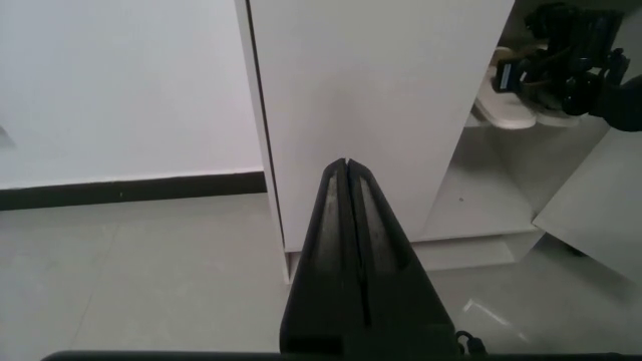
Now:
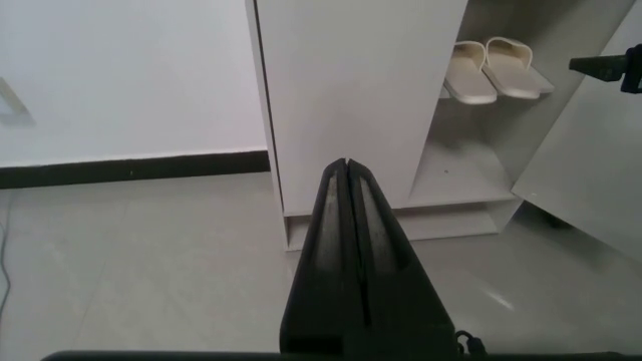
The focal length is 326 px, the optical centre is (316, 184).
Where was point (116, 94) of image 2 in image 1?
[101, 114]
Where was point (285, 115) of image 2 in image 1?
[284, 152]
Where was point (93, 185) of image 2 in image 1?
[80, 206]
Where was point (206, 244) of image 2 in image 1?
[199, 275]
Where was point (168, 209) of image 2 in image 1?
[158, 234]
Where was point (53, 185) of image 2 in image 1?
[36, 206]
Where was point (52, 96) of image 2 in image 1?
[31, 116]
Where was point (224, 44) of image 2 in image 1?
[218, 61]
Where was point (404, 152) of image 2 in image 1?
[419, 188]
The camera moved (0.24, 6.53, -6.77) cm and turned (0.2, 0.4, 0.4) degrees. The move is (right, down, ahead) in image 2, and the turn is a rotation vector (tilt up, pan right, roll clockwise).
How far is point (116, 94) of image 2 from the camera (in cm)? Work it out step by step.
In image 1: (101, 114)
Lens distortion: small
Corrected for the turn = (101, 114) rotated by (-0.2, -0.4, -0.4) degrees = (97, 116)
Disparity in y = 116 - 94 = 22 px
Pixels from centre = 116 - 184 = -68 px
Depth = (focal length · move down - pixels from centre · move ahead) / disparity = (326 · 6.53 - (-68) · (-6.77)) / 22 = (2128.78 - 460.36) / 22 = 1668.42 / 22 = 75.8 cm
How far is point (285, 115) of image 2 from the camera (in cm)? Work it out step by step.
In image 1: (284, 152)
Lens distortion: small
Corrected for the turn = (284, 152) rotated by (-0.2, -0.4, -0.4) degrees = (281, 153)
Disparity in y = 153 - 115 = 38 px
Pixels from centre = 153 - 184 = -31 px
Depth = (focal length · move down - pixels from centre · move ahead) / disparity = (326 · 6.53 - (-31) · (-6.77)) / 38 = (2128.78 - 209.87) / 38 = 1918.91 / 38 = 50.5 cm
